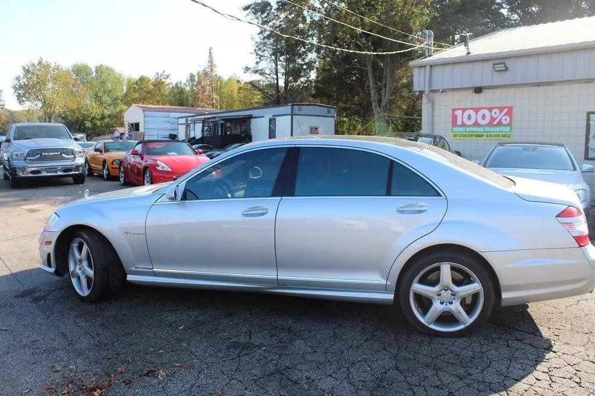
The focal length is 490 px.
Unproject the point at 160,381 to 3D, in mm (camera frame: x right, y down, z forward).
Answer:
(-892, 1195, 3225)

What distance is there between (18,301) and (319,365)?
3125 millimetres

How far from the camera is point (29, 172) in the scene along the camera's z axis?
13828mm

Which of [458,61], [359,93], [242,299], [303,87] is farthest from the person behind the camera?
[303,87]

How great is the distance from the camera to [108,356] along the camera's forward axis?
3566mm

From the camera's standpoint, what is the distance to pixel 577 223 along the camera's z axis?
3611 millimetres

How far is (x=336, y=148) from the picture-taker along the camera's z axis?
411 cm

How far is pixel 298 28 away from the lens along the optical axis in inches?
1377

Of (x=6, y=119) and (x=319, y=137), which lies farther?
(x=6, y=119)

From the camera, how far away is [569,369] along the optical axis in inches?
130

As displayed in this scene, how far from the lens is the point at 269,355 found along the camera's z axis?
3.57m

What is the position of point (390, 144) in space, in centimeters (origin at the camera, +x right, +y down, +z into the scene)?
(76, -43, 405)

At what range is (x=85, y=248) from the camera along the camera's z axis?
4660 mm

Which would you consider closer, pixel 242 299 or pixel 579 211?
pixel 579 211

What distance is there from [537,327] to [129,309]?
137 inches

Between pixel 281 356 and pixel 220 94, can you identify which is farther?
pixel 220 94

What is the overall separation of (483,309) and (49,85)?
209 feet

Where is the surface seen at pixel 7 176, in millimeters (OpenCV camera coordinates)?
(-9762, -713, 16641)

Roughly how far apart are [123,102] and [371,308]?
7189 cm

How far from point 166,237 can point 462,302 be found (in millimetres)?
2504

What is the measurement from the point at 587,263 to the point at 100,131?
6661 cm

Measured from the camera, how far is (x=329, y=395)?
302 cm

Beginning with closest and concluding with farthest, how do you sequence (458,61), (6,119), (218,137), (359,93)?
(458,61), (218,137), (359,93), (6,119)
